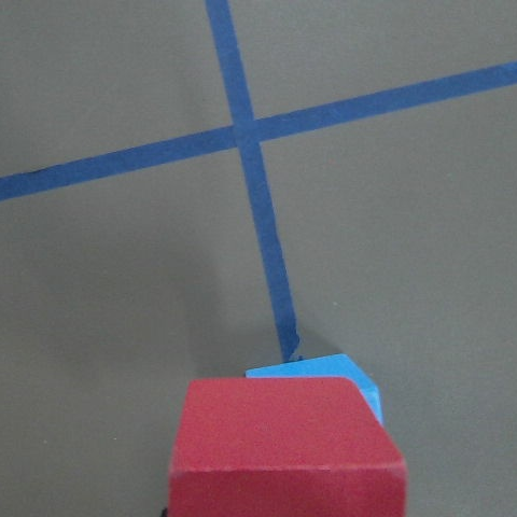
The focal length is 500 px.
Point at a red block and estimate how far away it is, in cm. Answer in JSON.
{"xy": [269, 447], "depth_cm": 11.8}
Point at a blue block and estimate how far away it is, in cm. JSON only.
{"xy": [338, 365], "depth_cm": 22.2}
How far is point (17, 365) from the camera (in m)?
0.230
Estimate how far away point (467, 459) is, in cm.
24.2
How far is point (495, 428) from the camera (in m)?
0.241
